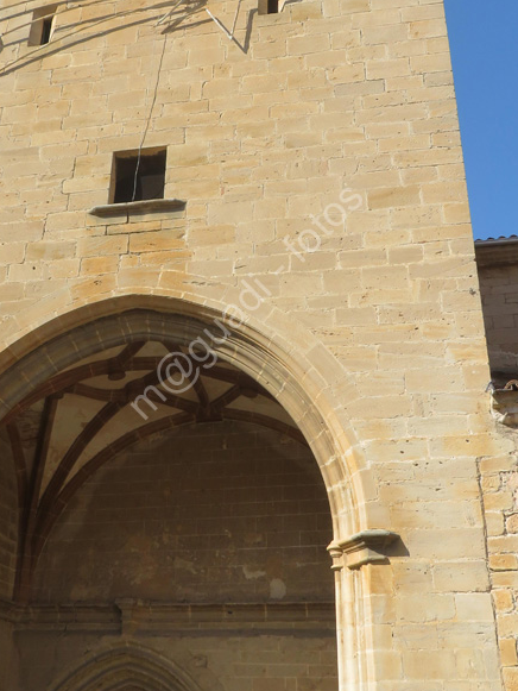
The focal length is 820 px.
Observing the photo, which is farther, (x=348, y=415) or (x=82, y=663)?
(x=82, y=663)

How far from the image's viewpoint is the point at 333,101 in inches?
276

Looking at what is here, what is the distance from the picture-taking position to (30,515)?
9.01 meters

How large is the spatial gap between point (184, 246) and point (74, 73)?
2.41 meters

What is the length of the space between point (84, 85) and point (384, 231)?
3.32 metres

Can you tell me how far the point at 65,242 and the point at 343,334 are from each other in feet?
8.26

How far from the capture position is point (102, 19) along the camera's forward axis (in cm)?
800

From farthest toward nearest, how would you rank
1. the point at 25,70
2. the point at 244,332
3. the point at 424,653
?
1. the point at 25,70
2. the point at 244,332
3. the point at 424,653

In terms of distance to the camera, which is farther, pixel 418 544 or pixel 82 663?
pixel 82 663

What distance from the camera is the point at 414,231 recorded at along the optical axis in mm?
6296

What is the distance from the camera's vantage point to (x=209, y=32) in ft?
25.1

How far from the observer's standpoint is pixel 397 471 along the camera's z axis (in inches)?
217

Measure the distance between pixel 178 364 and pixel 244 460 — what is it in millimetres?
1454

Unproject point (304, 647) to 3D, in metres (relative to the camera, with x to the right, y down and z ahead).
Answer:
(0.45, 2.97, 8.23)

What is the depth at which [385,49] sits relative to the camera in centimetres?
714

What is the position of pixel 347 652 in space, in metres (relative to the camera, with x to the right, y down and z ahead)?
(0.57, 1.96, 5.35)

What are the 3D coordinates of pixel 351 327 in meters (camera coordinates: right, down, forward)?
(0.68, -0.13, 6.04)

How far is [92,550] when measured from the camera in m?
9.07

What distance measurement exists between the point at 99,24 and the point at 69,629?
6184mm

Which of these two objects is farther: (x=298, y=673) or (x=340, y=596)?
(x=298, y=673)

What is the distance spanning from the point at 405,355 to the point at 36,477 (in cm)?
491

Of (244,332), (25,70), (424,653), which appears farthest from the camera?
(25,70)

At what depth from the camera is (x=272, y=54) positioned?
738 centimetres
